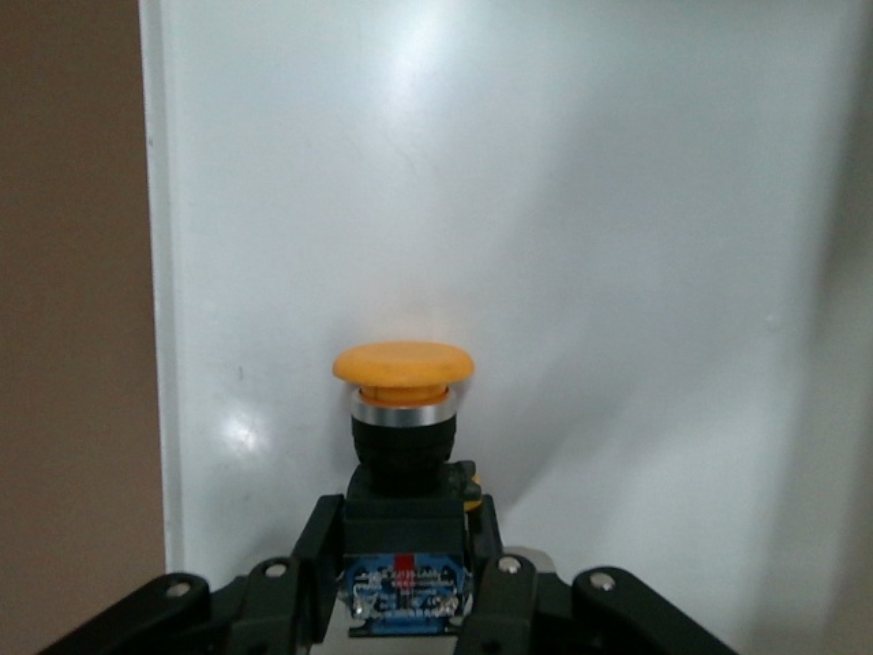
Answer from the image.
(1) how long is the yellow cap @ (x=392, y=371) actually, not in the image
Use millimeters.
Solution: It comes to about 40 millimeters.
